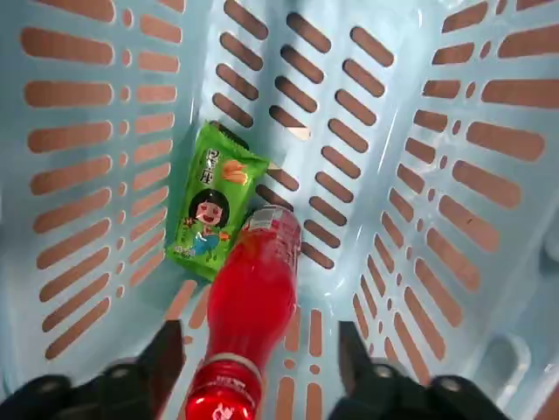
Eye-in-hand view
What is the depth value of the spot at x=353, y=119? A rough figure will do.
26cm
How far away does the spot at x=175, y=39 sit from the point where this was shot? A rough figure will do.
22cm
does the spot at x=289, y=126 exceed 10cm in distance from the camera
yep
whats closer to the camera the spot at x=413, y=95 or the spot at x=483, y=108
the spot at x=483, y=108
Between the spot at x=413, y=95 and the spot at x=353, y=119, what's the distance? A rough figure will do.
5cm
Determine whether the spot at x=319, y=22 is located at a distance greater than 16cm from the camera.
yep
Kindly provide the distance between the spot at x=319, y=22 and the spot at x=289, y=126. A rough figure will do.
8cm
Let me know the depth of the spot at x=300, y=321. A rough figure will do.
28cm
